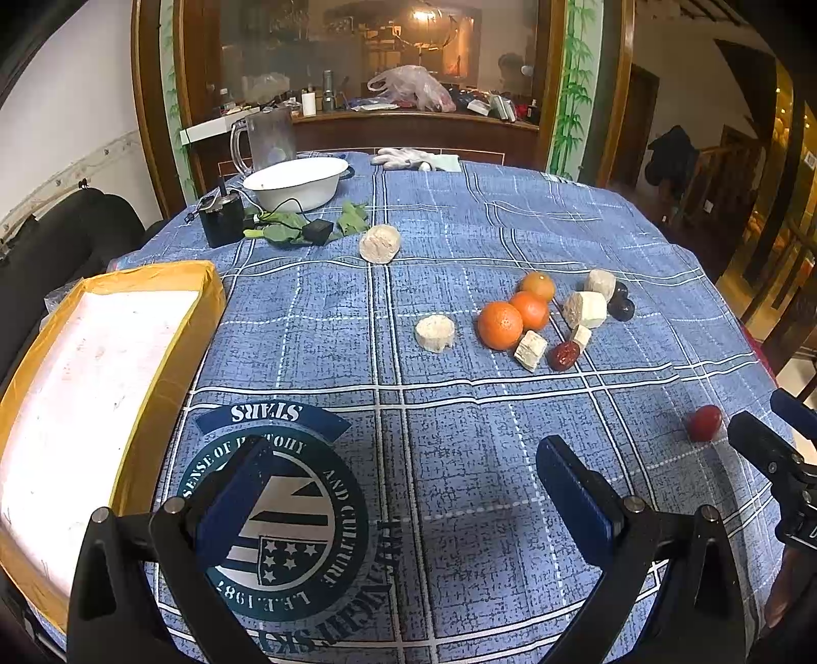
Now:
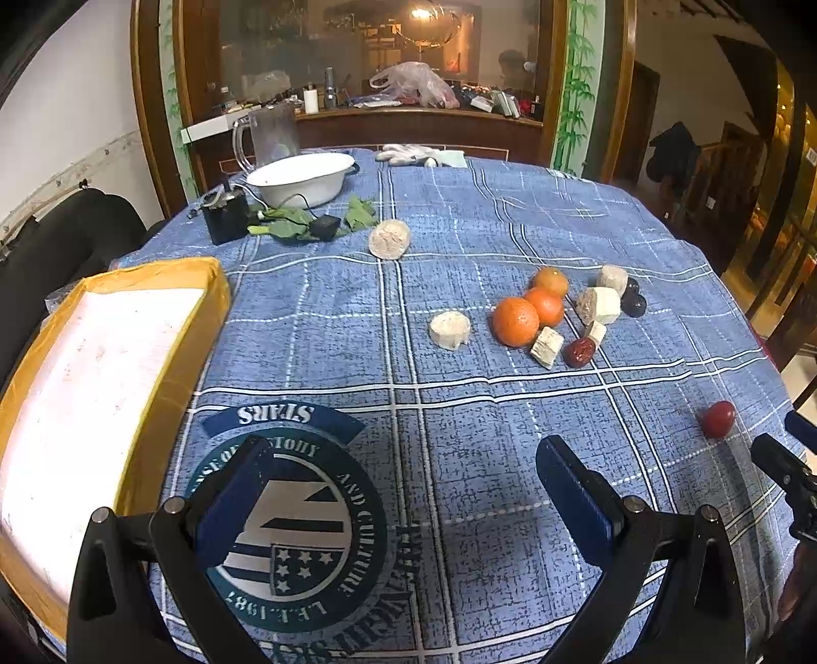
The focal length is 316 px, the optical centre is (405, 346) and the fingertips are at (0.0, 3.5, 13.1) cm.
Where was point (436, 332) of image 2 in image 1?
[421, 335]
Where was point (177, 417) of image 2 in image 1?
[173, 415]
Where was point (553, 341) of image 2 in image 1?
[536, 345]
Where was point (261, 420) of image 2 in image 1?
[252, 418]
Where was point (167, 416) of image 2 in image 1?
[163, 413]
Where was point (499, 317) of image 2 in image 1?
[483, 321]
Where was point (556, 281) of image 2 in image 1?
[543, 286]
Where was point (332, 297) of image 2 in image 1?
[322, 300]
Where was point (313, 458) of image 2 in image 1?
[300, 455]
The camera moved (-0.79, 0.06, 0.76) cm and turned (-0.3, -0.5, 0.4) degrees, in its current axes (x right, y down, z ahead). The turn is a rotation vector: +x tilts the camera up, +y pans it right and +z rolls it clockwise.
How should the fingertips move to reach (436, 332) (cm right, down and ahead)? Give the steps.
Same point in image 1: (421, 335)
Lens distortion: small
Corrected for the turn = (421, 335) rotated by (0.3, 0.5, -0.4) degrees = (424, 333)
Shift in x = 424 - 436 = -12 px
Pixels from centre = 424 - 405 = 19 px
Depth = (focal length * move right - pixels from centre * move ahead) / shift = (316 * (-0.79) - 19 * 0.76) / (-12) = (-249.64 - 14.44) / (-12) = -264.08 / (-12) = 22.0 cm
Right of the camera = (x - centre x) * depth / focal length = (436 - 405) * 22.0 / 316 = 2.2 cm
Down from the camera = (y - centre y) * depth / focal length = (332 - 346) * 22.0 / 316 = -1.0 cm
From the fingertips = (right, down, depth) - fingertips = (2.2, -1.0, 22.0) - (0.0, 3.5, 13.1) = (2.2, -4.5, 8.9) cm
Between the fingers? no
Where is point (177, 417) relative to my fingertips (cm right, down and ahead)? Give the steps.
Same point in image 1: (173, 415)
Lens distortion: too large to triangulate
Depth by eye ≈ 15.8 cm
Right of the camera ≈ -14.4 cm
Down from the camera ≈ 4.5 cm
From the fingertips = (right, down, depth) - fingertips = (-14.4, 4.5, 15.8) - (0.0, 3.5, 13.1) = (-14.4, 1.0, 2.7) cm
Between the fingers? no
